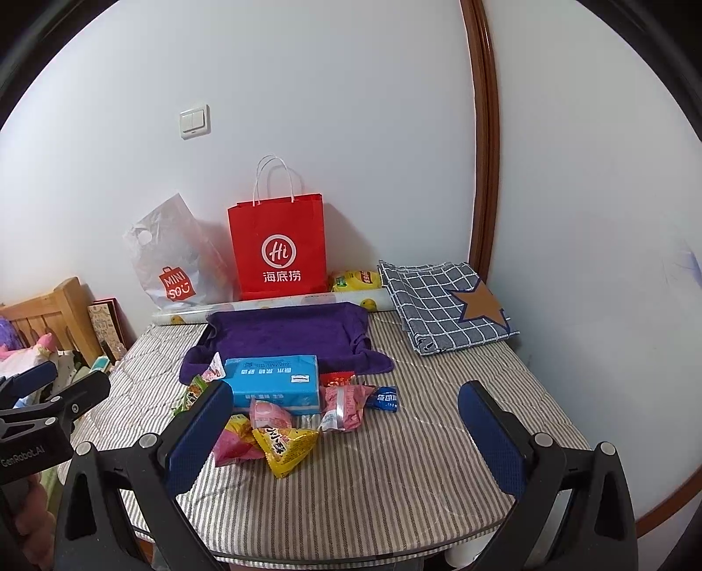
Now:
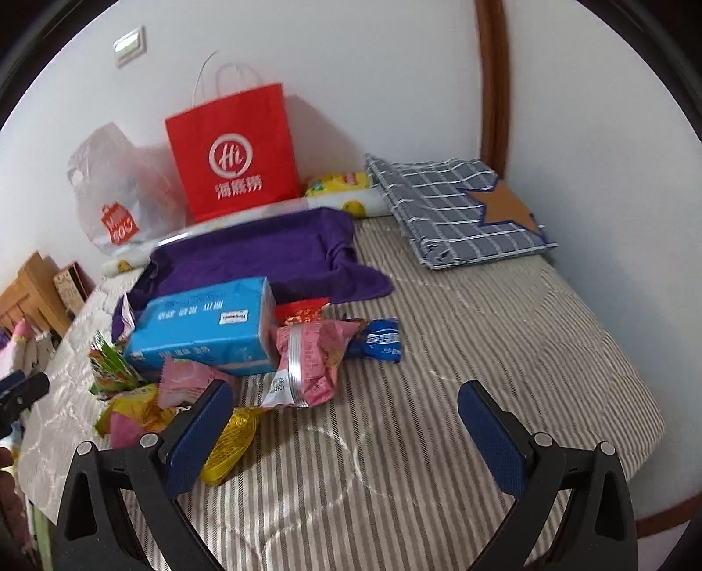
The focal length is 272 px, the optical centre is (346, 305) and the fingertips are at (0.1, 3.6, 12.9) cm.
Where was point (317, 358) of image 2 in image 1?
[353, 404]
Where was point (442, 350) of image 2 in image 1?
[422, 406]
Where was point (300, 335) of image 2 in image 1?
[343, 392]
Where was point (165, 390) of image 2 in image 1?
[254, 418]
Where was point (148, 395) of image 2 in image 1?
[242, 420]
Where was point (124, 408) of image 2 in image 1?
[227, 426]
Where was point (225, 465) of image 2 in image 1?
[291, 464]
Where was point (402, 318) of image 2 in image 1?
[399, 386]
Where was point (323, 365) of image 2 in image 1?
[355, 408]
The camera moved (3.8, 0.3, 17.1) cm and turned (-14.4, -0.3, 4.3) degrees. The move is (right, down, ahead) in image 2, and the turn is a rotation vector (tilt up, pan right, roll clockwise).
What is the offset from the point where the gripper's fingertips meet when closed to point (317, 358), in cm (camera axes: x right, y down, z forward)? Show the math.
Match in image 1: (353, 404)
Lens distortion: small
Without the rotation = (353, 404) rotated by (14.4, 0.3, -4.3) degrees = (359, 331)
Parallax in x = 359 - 317 = 42 px
Pixels from centre = 359 - 346 = 13 px
Depth = (focal length · move right - pixels from centre · move ahead) / parallax = (272 · 3.8 - 13 · 17.1) / 42 = (1033.6 - 222.3) / 42 = 811.3 / 42 = 19.3 cm
Right of the camera = (x - centre x) · depth / focal length = (317 - 346) · 19.3 / 272 = -2.1 cm
Down from the camera = (y - centre y) · depth / focal length = (358 - 305) · 19.3 / 272 = 3.8 cm
Offset = (right, down, depth) - fingertips = (-2.1, 3.8, 19.3) - (0.1, 3.6, 12.9) = (-2.2, 0.2, 6.4) cm
Would the fingertips close on that exact spot? no
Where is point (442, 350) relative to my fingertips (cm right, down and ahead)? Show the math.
Match in image 1: (422, 406)
Lens distortion: too large to triangulate
Estimated depth ≈ 24.8 cm
Right of the camera ≈ 9.3 cm
Down from the camera ≈ 4.3 cm
Offset = (right, down, depth) - fingertips = (9.3, 4.3, 24.8) - (0.1, 3.6, 12.9) = (9.2, 0.7, 11.9) cm
Would the fingertips close on that exact spot? no
